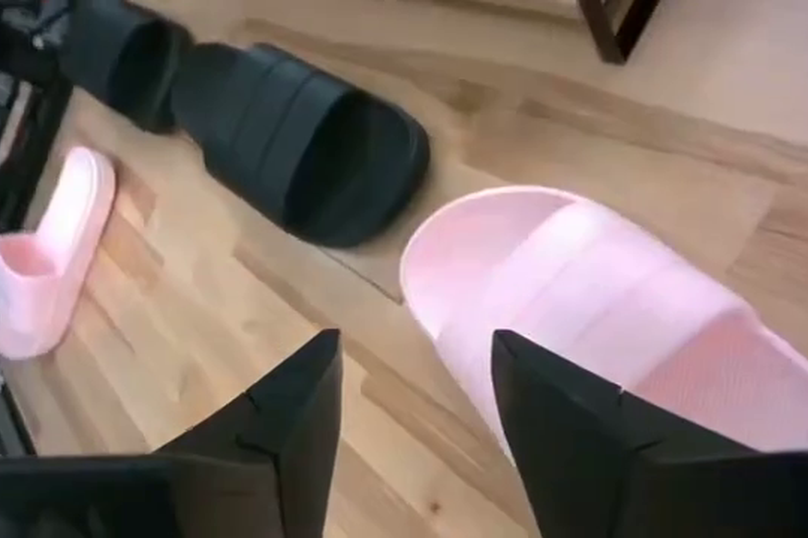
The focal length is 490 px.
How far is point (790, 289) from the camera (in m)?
0.181
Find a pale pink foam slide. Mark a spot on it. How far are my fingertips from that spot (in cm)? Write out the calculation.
Where the fingertips would meet: pixel (430, 349), depth ≈ 10.9 cm
Pale pink foam slide: pixel (41, 260), depth ≈ 49.9 cm
Ahead = object depth − fingertip depth = 49.9 − 10.9 = 39.0 cm
Right of the fingertips ≈ -36.2 cm
Down from the fingertips ≈ -2.4 cm
Total distance = √(ahead² + right² + down²) = √(39.0² + (-36.2)² + (-2.4)²) = 53.3 cm
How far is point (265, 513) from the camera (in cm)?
5.7
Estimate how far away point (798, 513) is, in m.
0.037
